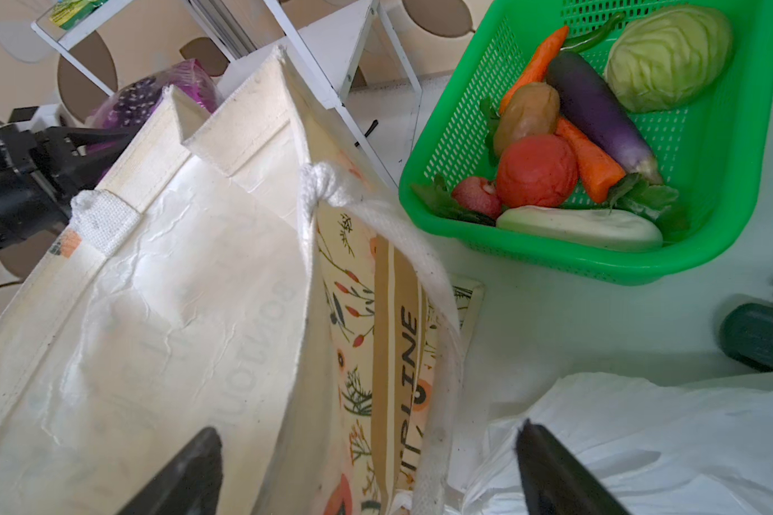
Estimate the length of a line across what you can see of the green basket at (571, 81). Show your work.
Real size ≈ 26.9 cm
Opposite edges: (459, 64), (769, 112)
Size in the image = √((769 − 459)² + (112 − 64)²) = 314 px
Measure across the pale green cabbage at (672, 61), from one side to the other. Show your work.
Real size ≈ 8.1 cm
Opposite edges: (650, 14), (690, 99)
Size in the image = √((690 − 650)² + (99 − 14)²) = 94 px
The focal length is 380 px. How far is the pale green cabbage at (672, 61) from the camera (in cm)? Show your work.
Depth = focal length × real size ÷ size in the image = 380 × 8.1 ÷ 94 = 32.7 cm
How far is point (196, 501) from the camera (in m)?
0.084
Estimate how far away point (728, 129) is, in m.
0.272
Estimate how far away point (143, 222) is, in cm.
26.3
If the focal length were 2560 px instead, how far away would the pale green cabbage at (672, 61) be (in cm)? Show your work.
Depth = focal length × real size ÷ size in the image = 2560 × 8.1 ÷ 94 = 220.6 cm
